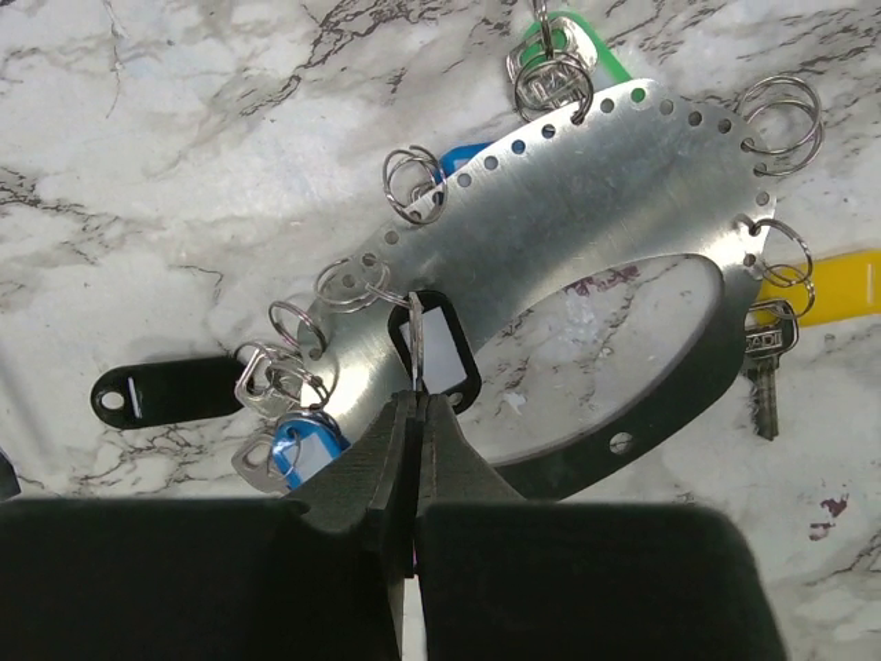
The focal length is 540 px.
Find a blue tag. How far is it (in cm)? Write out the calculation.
Position in the image: (307, 444)
Edges: (275, 462), (333, 421)
Size in pixels = sqrt((333 - 275)**2 + (462 - 421)**2) = 71 px
Actual size ~ 2.5 cm
Distance = focal length * actual size / size in pixels = 540 * 2.5 / 71 = 19.0 cm
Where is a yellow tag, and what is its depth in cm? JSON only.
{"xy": [845, 278], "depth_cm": 17.9}
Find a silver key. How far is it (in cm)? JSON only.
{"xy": [768, 340], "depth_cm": 18.5}
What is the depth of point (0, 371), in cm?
18.5
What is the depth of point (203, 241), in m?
0.17
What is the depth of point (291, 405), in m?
0.19
